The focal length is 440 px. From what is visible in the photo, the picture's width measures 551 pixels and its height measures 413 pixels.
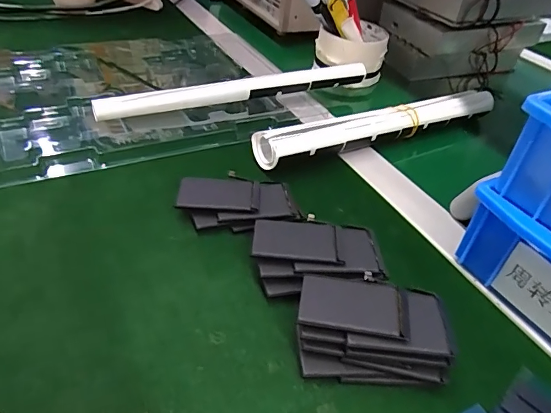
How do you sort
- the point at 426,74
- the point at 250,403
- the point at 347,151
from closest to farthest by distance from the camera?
the point at 250,403, the point at 347,151, the point at 426,74

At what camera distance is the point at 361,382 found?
0.236 m

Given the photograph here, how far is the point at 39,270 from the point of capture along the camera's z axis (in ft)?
0.890

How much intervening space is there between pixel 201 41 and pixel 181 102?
18.7cm

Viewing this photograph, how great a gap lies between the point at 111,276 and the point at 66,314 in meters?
0.034

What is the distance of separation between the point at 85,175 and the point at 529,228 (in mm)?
316

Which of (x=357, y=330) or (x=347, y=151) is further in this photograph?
(x=347, y=151)

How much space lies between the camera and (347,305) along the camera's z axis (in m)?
0.235

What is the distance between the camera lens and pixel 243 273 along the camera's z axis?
0.943ft

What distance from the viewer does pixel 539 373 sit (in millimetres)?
257

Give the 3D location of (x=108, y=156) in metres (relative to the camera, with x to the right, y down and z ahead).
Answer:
(-0.136, -0.041, 0.357)

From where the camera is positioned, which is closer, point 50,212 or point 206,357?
point 206,357

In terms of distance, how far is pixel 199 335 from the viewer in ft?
0.815

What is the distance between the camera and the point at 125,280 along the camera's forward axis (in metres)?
0.270

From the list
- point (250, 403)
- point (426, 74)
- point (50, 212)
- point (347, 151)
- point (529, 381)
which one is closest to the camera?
point (250, 403)

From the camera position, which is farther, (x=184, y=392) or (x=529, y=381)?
(x=529, y=381)

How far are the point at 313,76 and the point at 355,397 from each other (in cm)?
33.8

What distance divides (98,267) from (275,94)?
265 millimetres

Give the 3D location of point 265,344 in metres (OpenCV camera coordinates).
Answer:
(-0.005, 0.079, 0.248)

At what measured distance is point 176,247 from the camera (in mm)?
297

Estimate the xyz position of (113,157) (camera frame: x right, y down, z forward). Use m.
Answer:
(-0.133, -0.040, 0.359)

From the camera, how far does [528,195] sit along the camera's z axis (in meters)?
0.259

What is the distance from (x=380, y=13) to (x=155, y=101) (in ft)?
1.290
